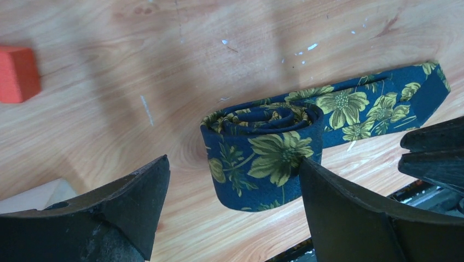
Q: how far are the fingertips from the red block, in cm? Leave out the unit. 12.1
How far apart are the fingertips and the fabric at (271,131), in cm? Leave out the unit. 3.3
